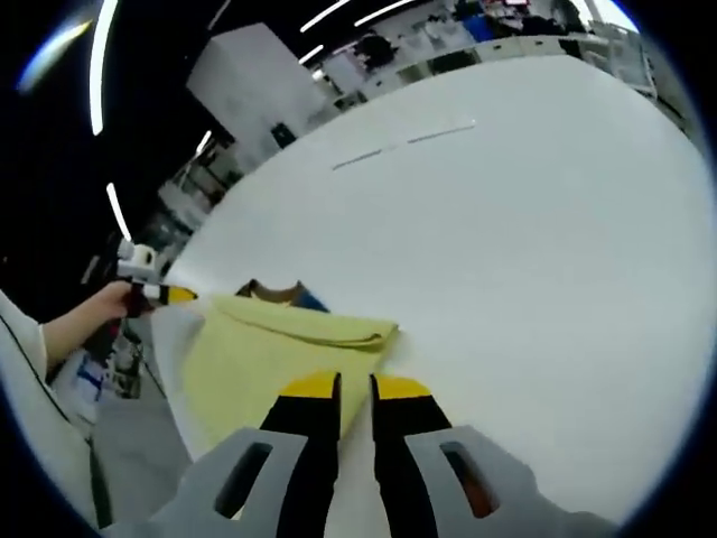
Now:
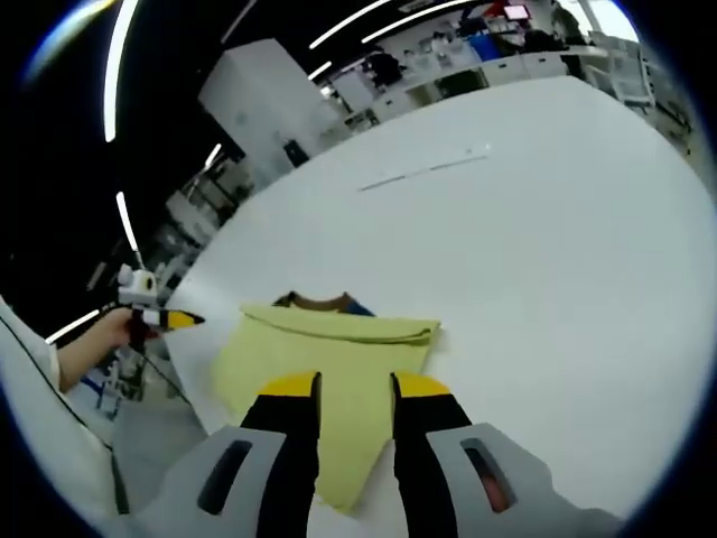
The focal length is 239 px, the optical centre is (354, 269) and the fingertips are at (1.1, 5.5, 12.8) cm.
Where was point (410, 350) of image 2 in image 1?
[360, 355]
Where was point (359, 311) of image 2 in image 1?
[312, 304]
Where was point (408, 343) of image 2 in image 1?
[357, 348]
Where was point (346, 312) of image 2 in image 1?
[301, 305]
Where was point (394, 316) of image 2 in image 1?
[349, 314]
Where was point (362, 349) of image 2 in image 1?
[314, 349]
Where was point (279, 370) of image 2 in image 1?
[236, 367]
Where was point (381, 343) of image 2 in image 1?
[332, 345]
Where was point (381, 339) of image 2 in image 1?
[333, 340]
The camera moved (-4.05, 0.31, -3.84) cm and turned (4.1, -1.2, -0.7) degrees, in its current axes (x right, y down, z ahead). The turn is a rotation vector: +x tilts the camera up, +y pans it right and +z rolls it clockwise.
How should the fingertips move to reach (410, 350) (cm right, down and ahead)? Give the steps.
In image 1: (360, 355)
Lens distortion: too large to triangulate
Estimated depth ≈ 19.7 cm
Right of the camera ≈ 4.9 cm
Down from the camera ≈ 7.1 cm
Offset = (right, down, depth) - fingertips = (4.9, 7.1, 19.7) - (1.1, 5.5, 12.8) = (3.8, 1.6, 6.9) cm
Between the fingers? no
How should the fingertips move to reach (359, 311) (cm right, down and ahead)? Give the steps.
In image 1: (312, 304)
Lens distortion: small
With the camera's turn undone = (312, 304) rotated by (-4.1, 1.2, 0.7) degrees = (316, 321)
Parallax in x = 316 - 359 = -43 px
Pixels from centre = 316 - 354 = -38 px
Depth = (focal length × move right - pixels from centre × move ahead) / parallax = (239 × (-4.05) - (-38) × (-3.84)) / (-43) = (-967.95 - 145.92) / (-43) = -1113.87 / (-43) = 25.9 cm
Right of the camera = (x - centre x) × depth / focal length = (359 - 354) × 25.9 / 239 = 0.5 cm
Down from the camera = (y - centre y) × depth / focal length = (311 - 269) × 25.9 / 239 = 4.6 cm
Offset = (right, down, depth) - fingertips = (0.5, 4.6, 25.9) - (1.1, 5.5, 12.8) = (-0.6, -0.9, 13.1) cm
Between the fingers? no
